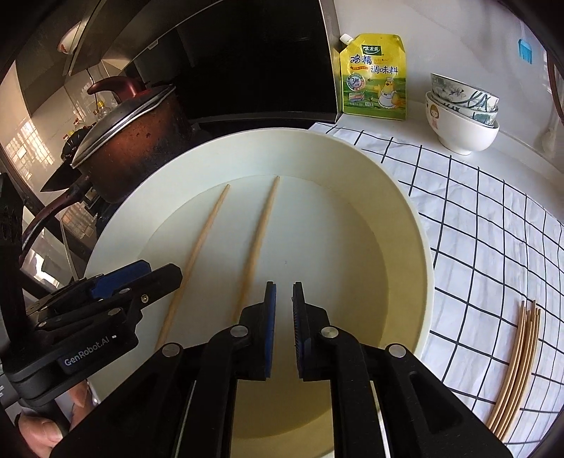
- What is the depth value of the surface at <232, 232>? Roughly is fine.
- approx. 21 centimetres
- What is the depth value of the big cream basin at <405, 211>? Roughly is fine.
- approx. 12 centimetres
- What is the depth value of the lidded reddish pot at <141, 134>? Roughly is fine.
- approx. 19 centimetres
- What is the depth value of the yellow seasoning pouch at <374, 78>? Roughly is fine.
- approx. 29 centimetres
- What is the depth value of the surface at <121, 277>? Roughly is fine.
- approx. 14 centimetres
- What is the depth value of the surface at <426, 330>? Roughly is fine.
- approx. 8 centimetres
